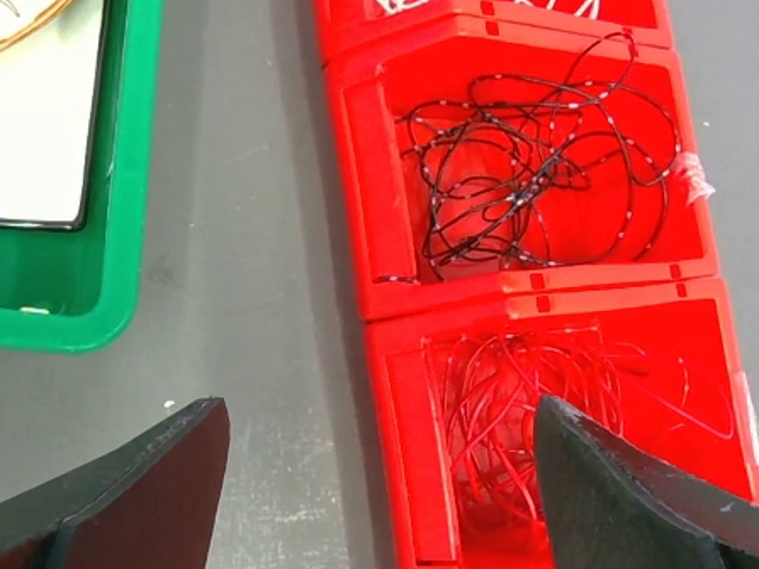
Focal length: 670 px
The side of the gripper that the red compartment tray at pixel [354, 21] is on is the left.
Measured from the fingertips, the red divided bin at pixel [376, 85] is 193 mm away.
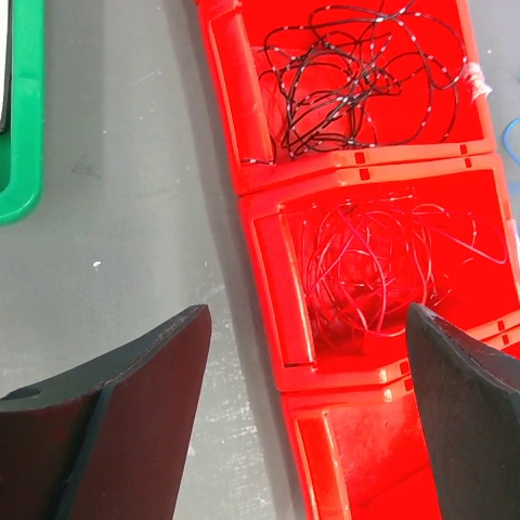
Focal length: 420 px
The side of the gripper that the red compartment tray at pixel [235, 26] is on is the left.
Measured from the fingertips, the red divided bin at pixel [355, 439] is 198 mm away.
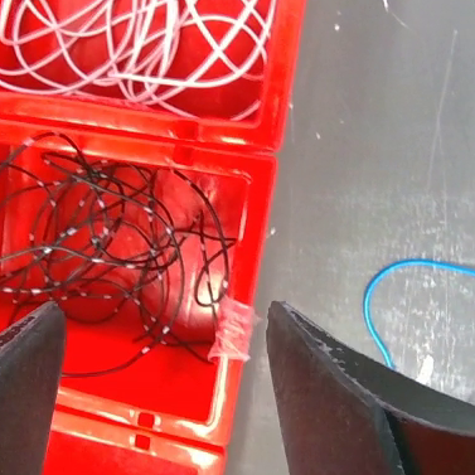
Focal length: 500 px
Measured from the fingertips, the red compartment tray at pixel [175, 394] is 87 mm away.
